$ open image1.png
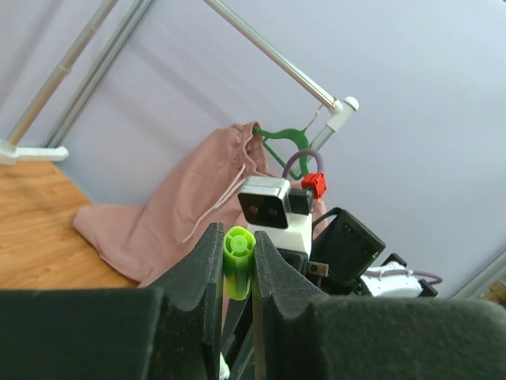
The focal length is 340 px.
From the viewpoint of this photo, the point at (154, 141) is 35 inches away.
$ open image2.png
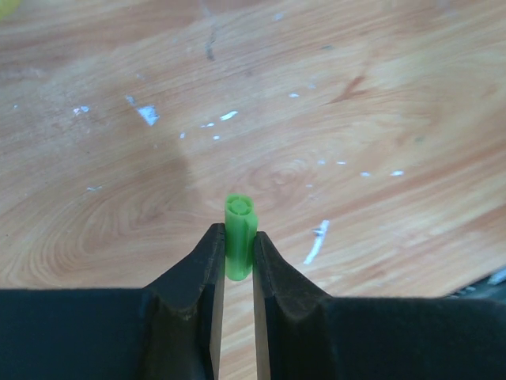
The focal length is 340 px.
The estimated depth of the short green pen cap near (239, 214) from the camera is 5 inches.
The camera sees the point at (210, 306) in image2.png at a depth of 3 inches.
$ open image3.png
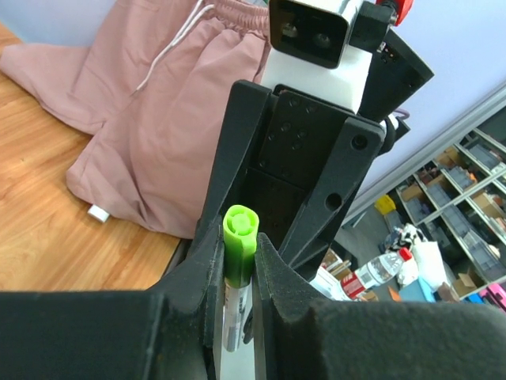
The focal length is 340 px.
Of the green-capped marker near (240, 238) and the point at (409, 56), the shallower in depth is the green-capped marker near (240, 238).
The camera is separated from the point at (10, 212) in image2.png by 6 inches.
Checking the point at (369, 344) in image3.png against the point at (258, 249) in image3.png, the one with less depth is the point at (369, 344) in image3.png.
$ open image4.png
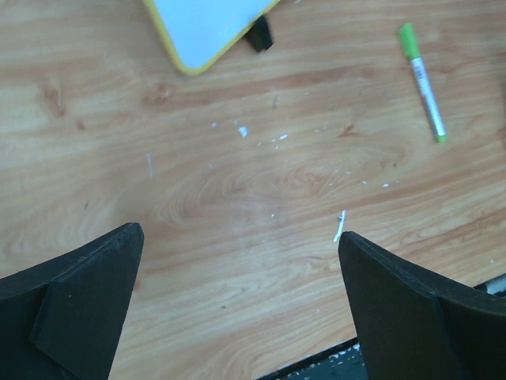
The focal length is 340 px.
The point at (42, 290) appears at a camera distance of 3 inches.
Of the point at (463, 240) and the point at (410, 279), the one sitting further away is the point at (463, 240).
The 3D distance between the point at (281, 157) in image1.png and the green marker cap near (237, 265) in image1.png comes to 24 inches.
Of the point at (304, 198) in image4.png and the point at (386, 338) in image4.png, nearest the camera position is the point at (386, 338) in image4.png.
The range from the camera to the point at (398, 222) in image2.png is 10 inches.
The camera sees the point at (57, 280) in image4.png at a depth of 3 inches.
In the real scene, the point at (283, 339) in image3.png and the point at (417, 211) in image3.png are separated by 232 inches, point to point.
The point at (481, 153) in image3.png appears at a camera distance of 204 inches.
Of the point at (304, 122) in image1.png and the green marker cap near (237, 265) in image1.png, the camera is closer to the green marker cap near (237, 265) in image1.png.
